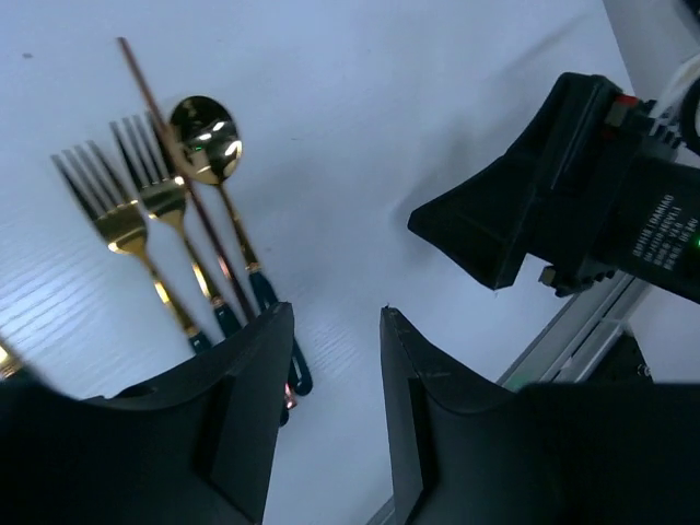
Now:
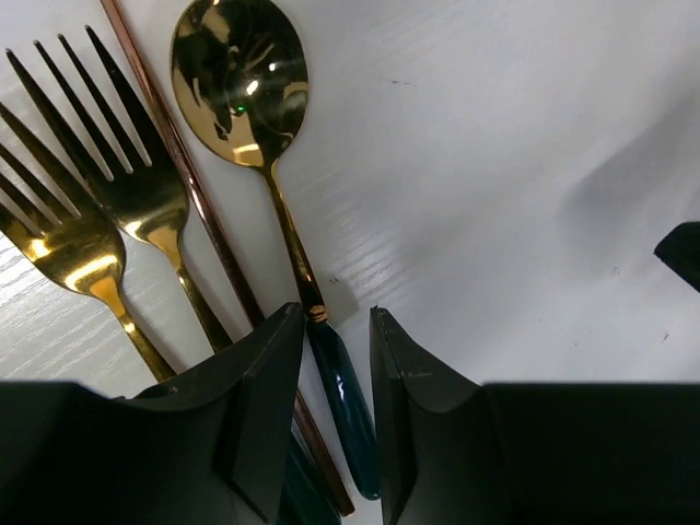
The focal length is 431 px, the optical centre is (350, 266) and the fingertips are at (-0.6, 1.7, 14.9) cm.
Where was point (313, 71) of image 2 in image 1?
[241, 133]
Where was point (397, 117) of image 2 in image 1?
[294, 157]
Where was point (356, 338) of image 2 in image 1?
[278, 284]
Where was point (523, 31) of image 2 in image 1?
[364, 110]
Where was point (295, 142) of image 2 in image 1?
[235, 171]
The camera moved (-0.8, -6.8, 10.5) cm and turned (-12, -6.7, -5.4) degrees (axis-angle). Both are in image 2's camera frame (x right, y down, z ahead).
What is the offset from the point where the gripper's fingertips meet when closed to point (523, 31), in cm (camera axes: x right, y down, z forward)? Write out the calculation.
Match in image 1: (364, 110)
Lens distortion: small
With the camera's turn undone = (364, 110) rotated by (12, 6.7, 5.4) degrees = (440, 0)
Parallax in x = 440 - 523 = -83 px
Pixels from centre = 440 - 350 = 90 px
Depth = (focal length · move right - pixels from centre · move ahead) / parallax = (431 · (-0.8) - 90 · 10.5) / (-83) = (-344.8 - 945) / (-83) = -1289.8 / (-83) = 15.5 cm
Right of the camera ≈ 6.3 cm
Down from the camera ≈ -8.6 cm
From the fingertips = (right, down, depth) - fingertips = (6.3, -8.6, 15.5) - (-0.6, 1.7, 14.9) = (6.9, -10.3, 0.6) cm
Between the fingers? no
